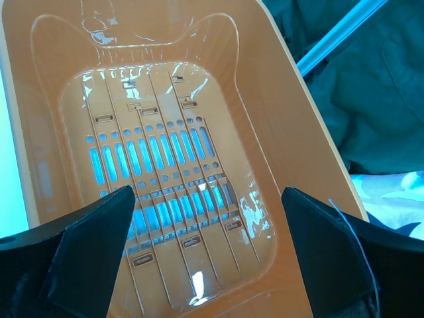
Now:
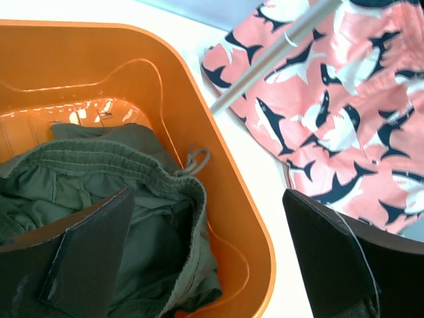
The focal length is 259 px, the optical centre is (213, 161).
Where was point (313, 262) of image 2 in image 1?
on the gripper
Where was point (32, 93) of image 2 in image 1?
[109, 50]
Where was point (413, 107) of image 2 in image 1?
out of view
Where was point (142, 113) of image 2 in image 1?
[212, 79]
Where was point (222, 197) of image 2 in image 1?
[304, 166]
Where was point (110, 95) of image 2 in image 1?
[183, 58]
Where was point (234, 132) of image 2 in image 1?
hidden
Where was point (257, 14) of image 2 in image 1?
out of view
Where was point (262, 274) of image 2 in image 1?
hidden
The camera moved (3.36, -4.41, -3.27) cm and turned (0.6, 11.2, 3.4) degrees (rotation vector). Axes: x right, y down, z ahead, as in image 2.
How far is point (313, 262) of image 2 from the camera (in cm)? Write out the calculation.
Match in image 1: it moves with the camera, so can't triangulate
Depth ~ 10.8 cm
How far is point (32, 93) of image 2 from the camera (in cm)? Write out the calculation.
Match in image 1: (109, 50)
Lens distortion: small
With the camera's turn undone = (109, 50) rotated by (-0.6, -11.2, -3.4) degrees = (38, 50)
Disparity in y = 50 - 93 = -43 px
Pixels from centre = 50 - 161 = -111 px
Depth = (focal length * move down - pixels from centre * move ahead) / disparity = (259 * (-4.41) - (-111) * (-3.27)) / (-43) = (-1142.19 - 362.97) / (-43) = -1505.16 / (-43) = 35.0 cm
